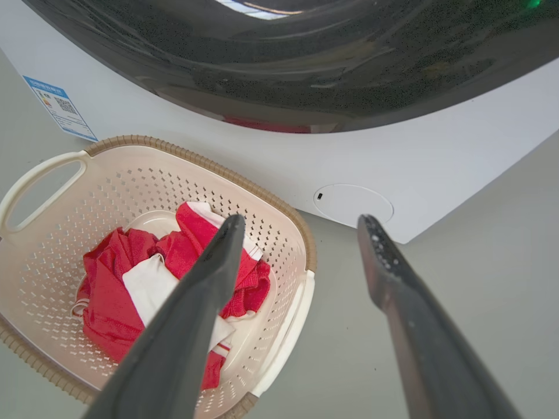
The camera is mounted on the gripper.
From this vantage point, how far off is the spot at (436,261)?
A. 1904 millimeters
B. 960 millimeters
C. 3776 millimeters
D. 484 millimeters
D
Please determine how far apart the spot at (102,156) and the spot at (379,70) are.
A. 169 millimeters
B. 84 millimeters
C. 339 millimeters
D. 681 millimeters
C
How far off is the spot at (236,343) from the spot at (308,29)?
A. 1186 millimeters
B. 364 millimeters
C. 657 millimeters
B
At what distance from the camera does the spot at (530,59) appear?
A. 21 millimeters
B. 75 millimeters
C. 140 millimeters
D. 40 millimeters
C
Distance of the spot at (178,235) relative to the spot at (530,59)?
A. 402 millimeters
B. 665 millimeters
C. 1814 millimeters
D. 1098 millimeters
A
